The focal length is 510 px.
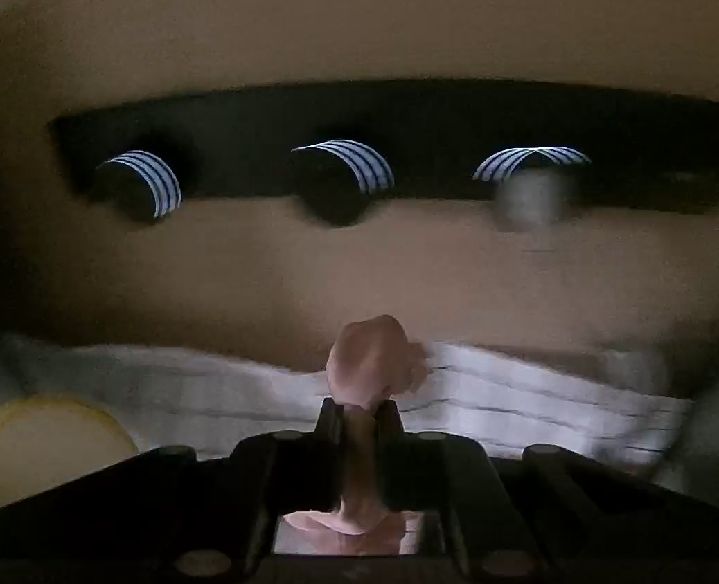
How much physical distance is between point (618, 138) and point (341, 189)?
18.0cm

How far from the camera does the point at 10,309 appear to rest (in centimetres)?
51.1

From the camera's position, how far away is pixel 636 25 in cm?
23.4

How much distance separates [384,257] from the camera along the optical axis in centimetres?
37.9

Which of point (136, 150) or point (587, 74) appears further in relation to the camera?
point (136, 150)

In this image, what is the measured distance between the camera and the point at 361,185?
1.003 ft

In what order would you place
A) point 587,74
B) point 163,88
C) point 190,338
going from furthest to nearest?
point 190,338 → point 163,88 → point 587,74

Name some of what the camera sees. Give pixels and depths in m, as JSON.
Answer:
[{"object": "white striped cloth", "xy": [523, 398], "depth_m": 0.433}, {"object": "black rack", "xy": [419, 149], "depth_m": 0.314}]

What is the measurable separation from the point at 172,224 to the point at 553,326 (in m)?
0.323

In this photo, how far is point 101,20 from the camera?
29.3cm

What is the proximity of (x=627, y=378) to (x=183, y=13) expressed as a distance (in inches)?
16.97

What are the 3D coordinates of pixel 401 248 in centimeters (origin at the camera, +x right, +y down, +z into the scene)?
(3.1, -3.2, 37.2)

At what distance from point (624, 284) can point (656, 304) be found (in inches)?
1.51

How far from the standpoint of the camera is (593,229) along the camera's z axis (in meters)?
0.329

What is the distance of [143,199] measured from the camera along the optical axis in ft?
1.126

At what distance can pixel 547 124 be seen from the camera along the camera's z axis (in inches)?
11.19

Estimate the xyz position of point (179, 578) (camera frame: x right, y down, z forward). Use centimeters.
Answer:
(-2.2, 3.6, 5.2)

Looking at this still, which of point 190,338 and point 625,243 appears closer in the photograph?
point 625,243
